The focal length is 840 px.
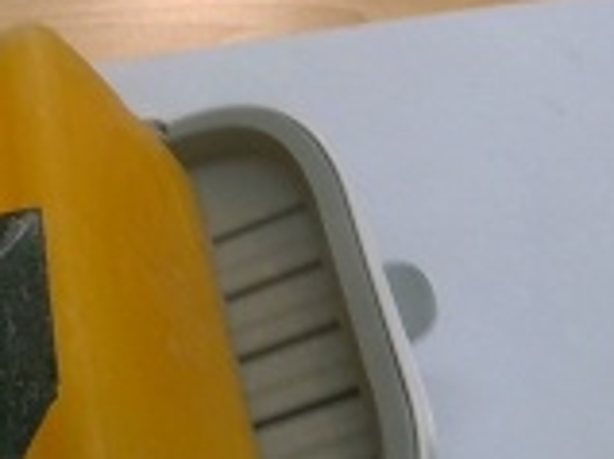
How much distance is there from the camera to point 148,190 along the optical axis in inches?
7.45

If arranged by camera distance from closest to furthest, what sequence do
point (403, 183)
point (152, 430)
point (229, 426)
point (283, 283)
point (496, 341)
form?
point (152, 430) → point (229, 426) → point (283, 283) → point (496, 341) → point (403, 183)

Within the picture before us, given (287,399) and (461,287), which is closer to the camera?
(287,399)

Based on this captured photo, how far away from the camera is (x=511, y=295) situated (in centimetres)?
25.7

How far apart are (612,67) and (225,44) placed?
0.474ft

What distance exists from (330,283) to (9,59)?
0.087m

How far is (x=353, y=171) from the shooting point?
274 mm

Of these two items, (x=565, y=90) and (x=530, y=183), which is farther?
(x=565, y=90)

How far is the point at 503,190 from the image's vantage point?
0.280 metres

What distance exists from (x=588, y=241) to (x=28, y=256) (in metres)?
0.215

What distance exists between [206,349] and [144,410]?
0.041 metres

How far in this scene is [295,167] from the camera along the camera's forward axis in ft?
0.710

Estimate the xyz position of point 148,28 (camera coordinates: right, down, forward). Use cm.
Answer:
(-5.9, -7.4, 31.6)

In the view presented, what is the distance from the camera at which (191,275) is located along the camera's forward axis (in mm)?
192

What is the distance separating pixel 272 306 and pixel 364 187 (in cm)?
8.1

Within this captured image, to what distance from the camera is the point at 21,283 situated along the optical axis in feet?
0.315

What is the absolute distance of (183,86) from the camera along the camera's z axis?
0.930 ft

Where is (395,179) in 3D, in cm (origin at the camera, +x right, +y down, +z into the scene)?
(2.9, -1.6, 27.6)

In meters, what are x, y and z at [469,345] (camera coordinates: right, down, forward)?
(0.048, 0.034, 0.245)

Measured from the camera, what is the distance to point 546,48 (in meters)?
0.321

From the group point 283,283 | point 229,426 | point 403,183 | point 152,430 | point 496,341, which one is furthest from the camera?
point 403,183

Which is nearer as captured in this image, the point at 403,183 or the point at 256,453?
the point at 256,453

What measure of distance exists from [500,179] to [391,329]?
0.357 ft
